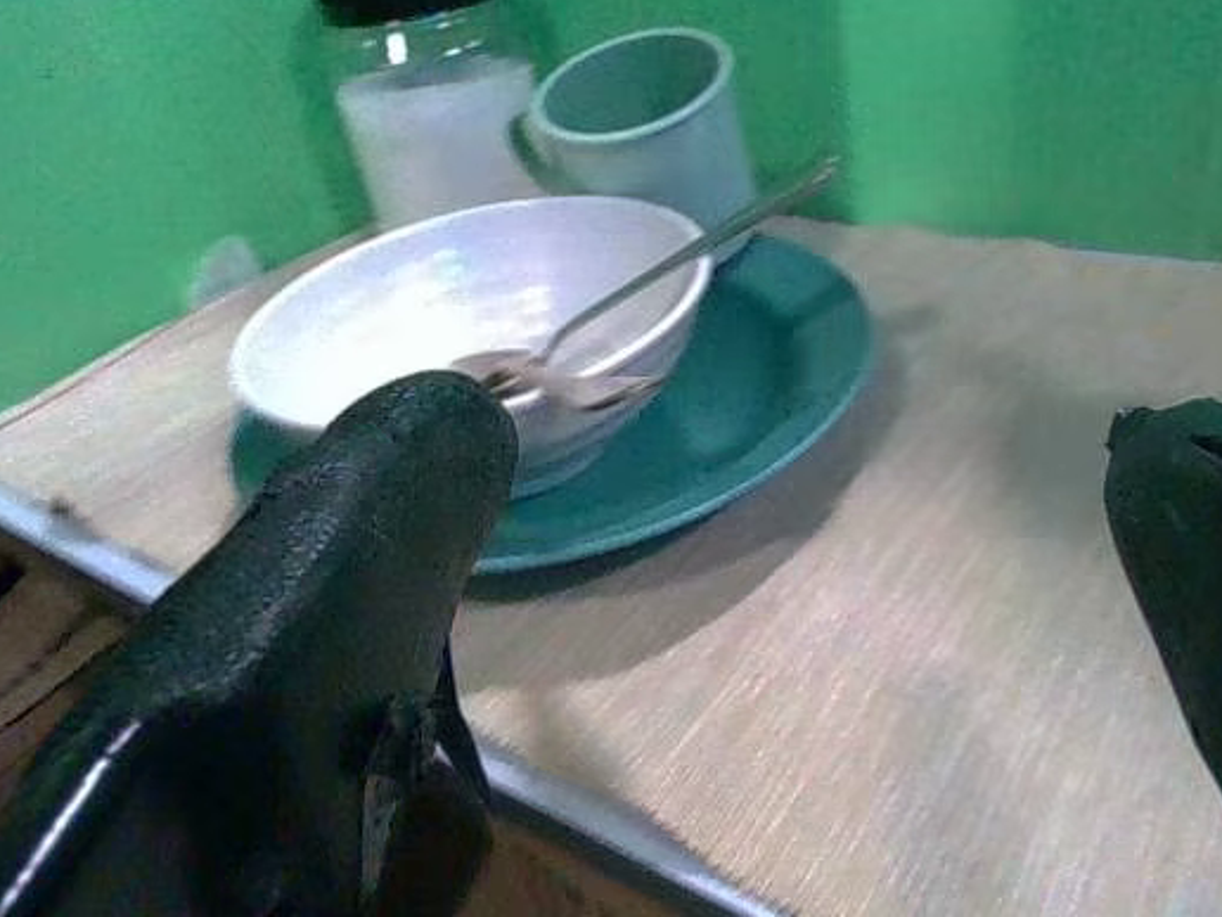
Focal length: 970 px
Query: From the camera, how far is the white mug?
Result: 34cm.
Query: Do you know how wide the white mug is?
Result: 8cm.
